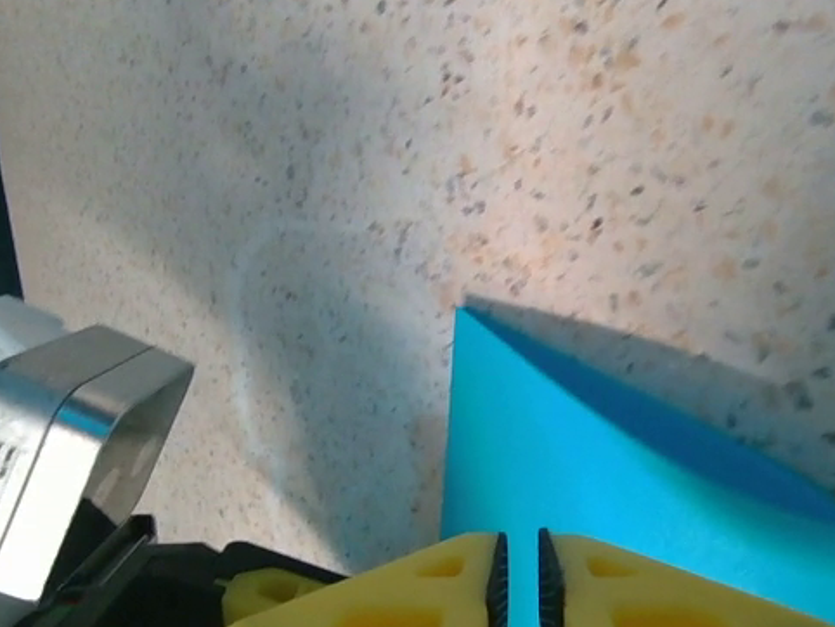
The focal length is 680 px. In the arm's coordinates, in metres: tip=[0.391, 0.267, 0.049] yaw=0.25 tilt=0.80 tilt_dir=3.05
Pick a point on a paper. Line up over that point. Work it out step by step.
Paper: at (615, 463)
Going straight down, the gripper lands at: (668, 477)
Offset right in the picture ≈ -0.012 m
Offset up in the picture ≈ -0.001 m
Picture right, in the arm's axes = (cos(yaw), sin(yaw)) = (cos(0.25), sin(0.25)) = (0.969, 0.247)
Picture up, in the arm's axes = (-sin(yaw), cos(yaw)) = (-0.247, 0.969)
Move = offset right * picture right + offset up * picture up = -0.012 * (0.969, 0.247) + (-0.001) * (-0.247, 0.969) = (-0.011, -0.004) m
Goal = tip + move = (0.391, 0.267) + (-0.011, -0.004) = (0.380, 0.263) m
Length of the move = sqrt((-0.011)^2 + (-0.004)^2) = 0.012 m
Lined up to begin with (within 0.02 m)? 0.012 < 0.02, so yes
